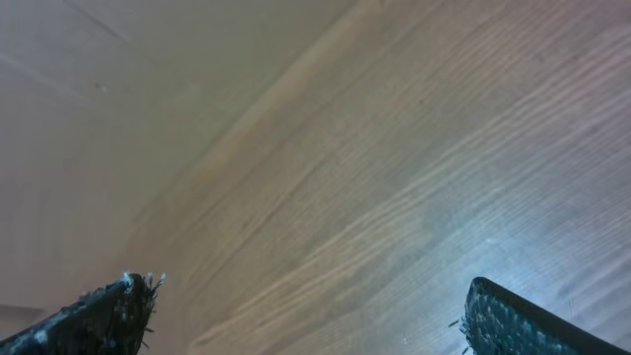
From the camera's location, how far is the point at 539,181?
0.294 m

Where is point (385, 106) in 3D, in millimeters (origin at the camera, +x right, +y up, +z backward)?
(102, 97, -444)

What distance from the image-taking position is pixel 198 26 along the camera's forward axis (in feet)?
1.764

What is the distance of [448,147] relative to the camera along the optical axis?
14.31 inches

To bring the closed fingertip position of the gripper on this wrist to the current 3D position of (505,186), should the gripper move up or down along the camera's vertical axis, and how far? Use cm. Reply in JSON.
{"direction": "up", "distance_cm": 2.4}

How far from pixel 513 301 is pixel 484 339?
0.058 feet

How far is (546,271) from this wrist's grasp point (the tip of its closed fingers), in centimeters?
26.3

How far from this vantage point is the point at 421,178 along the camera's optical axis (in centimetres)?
36.7

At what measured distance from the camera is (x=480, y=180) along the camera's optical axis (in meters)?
0.326

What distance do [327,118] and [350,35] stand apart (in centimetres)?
16.6

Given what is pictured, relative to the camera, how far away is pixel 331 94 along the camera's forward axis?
1.716 feet

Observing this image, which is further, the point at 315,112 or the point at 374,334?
the point at 315,112

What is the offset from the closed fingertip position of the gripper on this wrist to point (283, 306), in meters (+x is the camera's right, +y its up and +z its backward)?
(-0.038, -0.133, -0.318)

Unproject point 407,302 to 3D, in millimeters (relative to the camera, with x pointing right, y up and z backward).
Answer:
(96, -128, -322)

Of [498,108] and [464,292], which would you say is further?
[498,108]

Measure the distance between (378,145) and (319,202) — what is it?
111 millimetres

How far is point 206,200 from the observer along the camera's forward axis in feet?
2.041

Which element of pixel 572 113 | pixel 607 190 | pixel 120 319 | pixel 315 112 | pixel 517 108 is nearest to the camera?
pixel 120 319

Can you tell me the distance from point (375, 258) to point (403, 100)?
0.699ft

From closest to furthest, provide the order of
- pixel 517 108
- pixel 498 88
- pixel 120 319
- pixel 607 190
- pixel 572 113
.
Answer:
pixel 120 319, pixel 607 190, pixel 572 113, pixel 517 108, pixel 498 88

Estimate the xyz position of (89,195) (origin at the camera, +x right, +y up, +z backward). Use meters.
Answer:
(-0.492, -0.043, -0.697)

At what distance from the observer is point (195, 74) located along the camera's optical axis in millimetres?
592

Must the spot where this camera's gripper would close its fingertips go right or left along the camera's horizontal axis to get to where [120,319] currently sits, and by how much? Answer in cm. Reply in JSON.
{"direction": "left", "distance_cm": 4.8}

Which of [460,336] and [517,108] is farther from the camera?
[517,108]

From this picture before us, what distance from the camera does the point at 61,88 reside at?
53.4 cm

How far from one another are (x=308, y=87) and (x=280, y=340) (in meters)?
0.404

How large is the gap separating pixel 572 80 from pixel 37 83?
28.99 inches
